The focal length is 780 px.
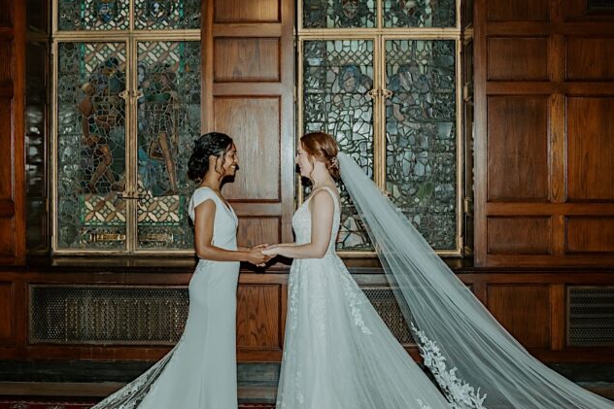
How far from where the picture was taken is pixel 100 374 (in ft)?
19.0

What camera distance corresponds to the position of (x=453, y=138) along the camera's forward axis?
5.99 metres

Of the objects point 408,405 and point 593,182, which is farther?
point 593,182

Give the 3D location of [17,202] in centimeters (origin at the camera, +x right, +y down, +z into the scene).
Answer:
(-217, -2, 578)

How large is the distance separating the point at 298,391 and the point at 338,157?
1.24 metres

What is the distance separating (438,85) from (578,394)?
2.71m

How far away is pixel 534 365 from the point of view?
4.04 m

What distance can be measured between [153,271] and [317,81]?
1905 mm

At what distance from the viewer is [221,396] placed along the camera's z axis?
4.16 meters

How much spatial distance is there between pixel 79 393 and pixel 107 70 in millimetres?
2476

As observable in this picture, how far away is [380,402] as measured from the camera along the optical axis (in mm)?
3975

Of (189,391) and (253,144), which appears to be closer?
(189,391)

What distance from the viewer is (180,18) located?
609 centimetres

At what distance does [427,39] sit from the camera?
599 cm

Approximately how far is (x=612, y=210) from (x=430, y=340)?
241cm

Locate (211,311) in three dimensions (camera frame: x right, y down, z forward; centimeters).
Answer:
(-51, 57, 417)

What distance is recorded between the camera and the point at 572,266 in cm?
571

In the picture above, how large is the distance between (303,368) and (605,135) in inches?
121

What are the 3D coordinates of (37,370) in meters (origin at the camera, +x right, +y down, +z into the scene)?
(-2.00, 1.23, 5.81)

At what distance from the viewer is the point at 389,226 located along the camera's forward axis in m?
4.14
